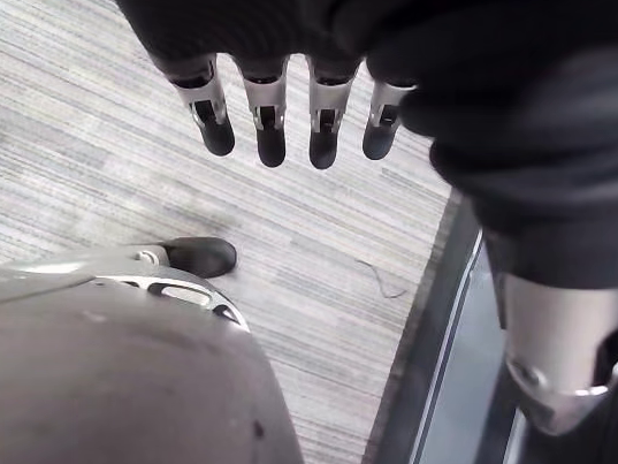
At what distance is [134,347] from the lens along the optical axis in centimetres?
11.4

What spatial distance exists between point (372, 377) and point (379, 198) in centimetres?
31.6

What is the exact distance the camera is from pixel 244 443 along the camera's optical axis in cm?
10.2

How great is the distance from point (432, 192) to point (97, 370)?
653 mm

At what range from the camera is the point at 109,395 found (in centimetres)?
9.0

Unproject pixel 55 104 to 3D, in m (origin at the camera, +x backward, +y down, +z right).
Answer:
(-0.526, -0.189, -0.375)

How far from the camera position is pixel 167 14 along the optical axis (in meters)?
0.079

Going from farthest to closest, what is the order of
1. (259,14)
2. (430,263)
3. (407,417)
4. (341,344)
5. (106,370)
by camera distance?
(430,263)
(341,344)
(407,417)
(106,370)
(259,14)

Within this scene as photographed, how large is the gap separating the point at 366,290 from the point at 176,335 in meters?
0.508

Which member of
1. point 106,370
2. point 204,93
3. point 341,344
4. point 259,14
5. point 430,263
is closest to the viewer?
point 259,14

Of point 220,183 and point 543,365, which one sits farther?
point 220,183

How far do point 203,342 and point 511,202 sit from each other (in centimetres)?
12.2

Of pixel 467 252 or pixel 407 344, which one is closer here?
pixel 467 252

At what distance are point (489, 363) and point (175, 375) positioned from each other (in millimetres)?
524

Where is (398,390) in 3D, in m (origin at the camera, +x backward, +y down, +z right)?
(-0.599, 0.276, 0.156)

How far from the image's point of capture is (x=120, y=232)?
52.9 centimetres

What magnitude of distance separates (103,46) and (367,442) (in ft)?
2.519

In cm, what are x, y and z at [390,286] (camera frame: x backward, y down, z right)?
(-62.6, 9.7, 14.7)

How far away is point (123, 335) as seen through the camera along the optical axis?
11.8cm

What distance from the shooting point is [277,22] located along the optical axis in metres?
0.077

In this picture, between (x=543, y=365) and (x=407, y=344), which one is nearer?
(x=543, y=365)

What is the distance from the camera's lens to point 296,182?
1.989 ft

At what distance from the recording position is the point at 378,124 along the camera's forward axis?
159 mm
